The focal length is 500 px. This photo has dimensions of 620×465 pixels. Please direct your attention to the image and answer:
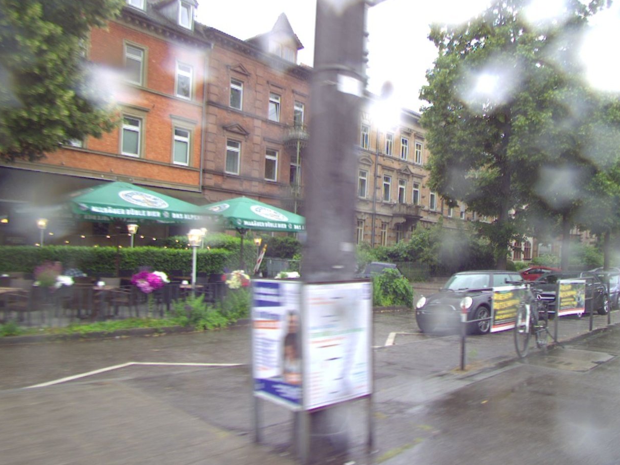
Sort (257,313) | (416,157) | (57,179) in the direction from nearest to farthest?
(257,313), (57,179), (416,157)

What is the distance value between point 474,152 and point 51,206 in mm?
18348

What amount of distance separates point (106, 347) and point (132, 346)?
174cm

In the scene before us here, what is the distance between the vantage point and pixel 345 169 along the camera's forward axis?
120ft

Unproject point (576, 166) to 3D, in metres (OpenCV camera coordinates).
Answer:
(12.35, -2.95, 22.82)

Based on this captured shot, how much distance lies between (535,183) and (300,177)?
47.6 feet

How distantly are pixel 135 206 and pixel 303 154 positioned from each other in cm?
2216

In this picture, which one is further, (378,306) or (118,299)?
(378,306)

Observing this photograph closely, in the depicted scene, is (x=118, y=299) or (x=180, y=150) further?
(x=180, y=150)

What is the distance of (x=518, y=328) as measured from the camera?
6.68 meters

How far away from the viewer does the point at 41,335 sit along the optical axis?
9634 mm

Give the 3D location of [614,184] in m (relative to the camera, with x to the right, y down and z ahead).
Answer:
(13.35, -2.00, 21.52)

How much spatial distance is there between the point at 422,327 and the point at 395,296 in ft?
17.5

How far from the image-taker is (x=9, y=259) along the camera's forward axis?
15.1 metres

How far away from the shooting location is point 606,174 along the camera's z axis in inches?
841

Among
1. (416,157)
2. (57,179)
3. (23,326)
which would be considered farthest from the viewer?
(416,157)

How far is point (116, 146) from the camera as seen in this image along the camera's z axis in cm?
2466

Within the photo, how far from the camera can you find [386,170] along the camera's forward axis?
130ft

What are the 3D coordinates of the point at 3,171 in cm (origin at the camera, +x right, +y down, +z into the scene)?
(-1233, -235, 2081)

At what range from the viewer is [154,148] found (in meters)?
26.1

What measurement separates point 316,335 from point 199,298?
2925 mm

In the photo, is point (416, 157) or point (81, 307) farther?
point (416, 157)

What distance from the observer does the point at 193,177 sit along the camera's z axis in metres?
27.7
